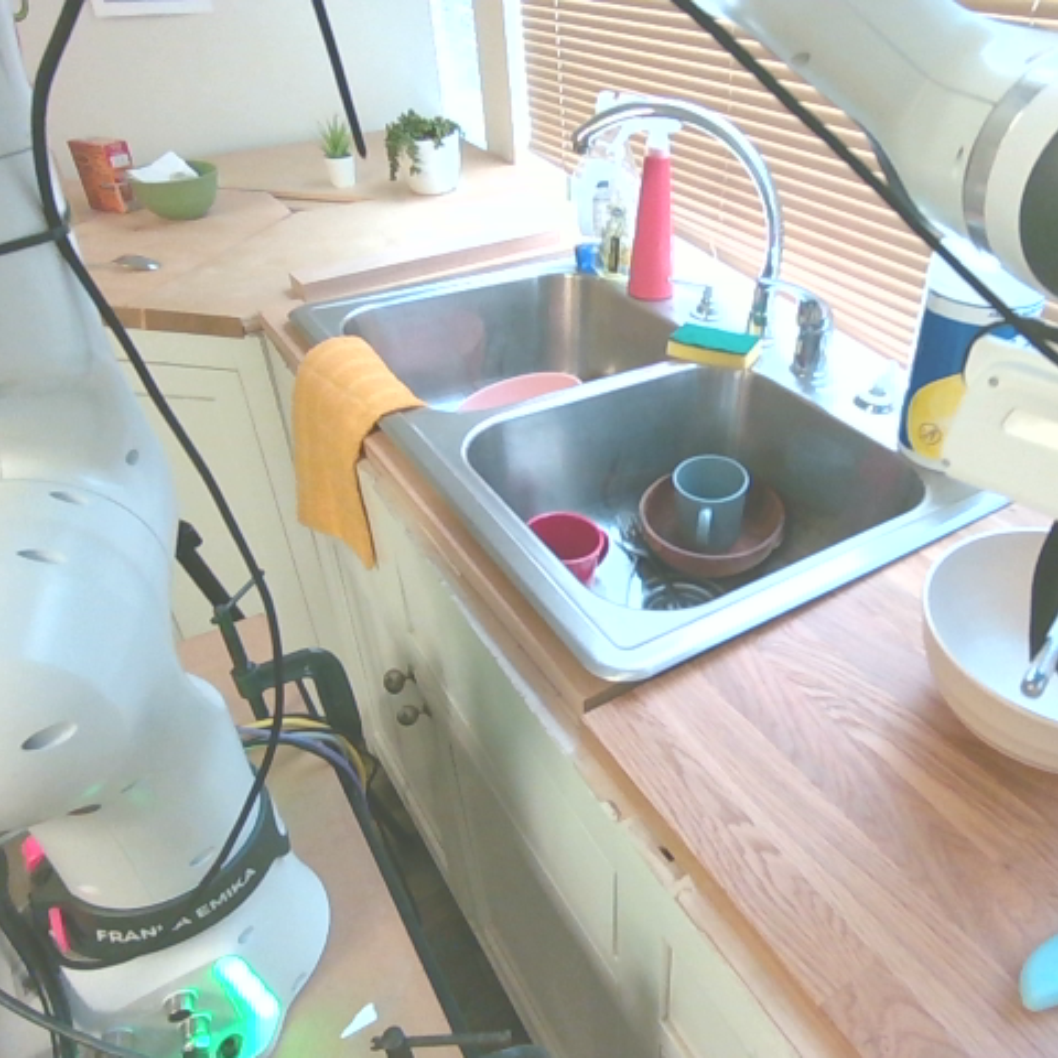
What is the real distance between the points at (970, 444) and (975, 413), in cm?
1.8
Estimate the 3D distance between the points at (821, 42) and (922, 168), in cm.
7.4
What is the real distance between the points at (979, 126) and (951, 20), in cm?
7.1
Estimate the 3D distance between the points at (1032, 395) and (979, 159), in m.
0.142
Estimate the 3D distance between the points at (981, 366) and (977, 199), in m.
0.136
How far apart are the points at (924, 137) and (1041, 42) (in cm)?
5.7
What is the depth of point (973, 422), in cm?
47.1
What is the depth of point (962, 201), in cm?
36.8
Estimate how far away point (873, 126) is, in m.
0.414
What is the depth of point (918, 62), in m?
0.392
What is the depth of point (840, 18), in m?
0.372
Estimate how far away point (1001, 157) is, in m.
0.335
